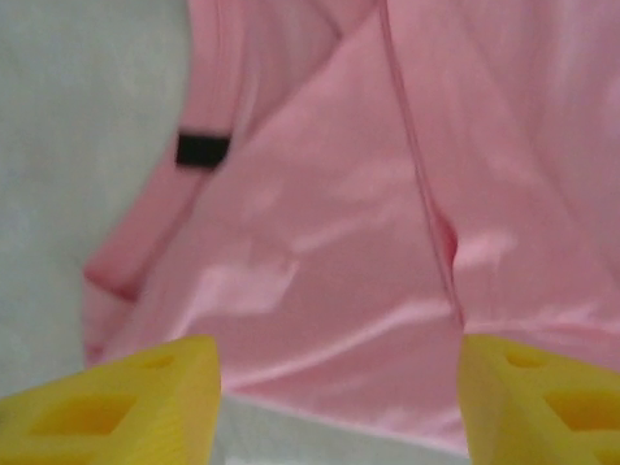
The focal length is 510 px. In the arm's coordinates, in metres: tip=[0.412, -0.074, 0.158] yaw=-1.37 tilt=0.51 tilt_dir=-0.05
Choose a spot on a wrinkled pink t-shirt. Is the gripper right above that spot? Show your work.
Wrinkled pink t-shirt: at (476, 66)
Going straight down, the gripper lands at: (295, 261)
Gap right in the image ≈ 0.084 m
Gap up in the image ≈ 0.088 m
Image right, in the arm's axes = (cos(yaw), sin(yaw)) = (cos(-1.37), sin(-1.37)) = (0.199, -0.980)
Image up, in the arm's axes = (-sin(yaw), cos(yaw)) = (0.980, 0.199)
Move = gap right * image right + gap up * image up = 0.084 * (0.199, -0.980) + 0.088 * (0.980, 0.199) = (0.103, -0.065) m
New position = tip + move = (0.412, -0.074) + (0.103, -0.065) = (0.515, -0.139) m
Distance to move = sqrt(0.103^2 + (-0.065)^2) = 0.122 m
Lined up (within 0.02 m)? 0.122 >= 0.02, so no
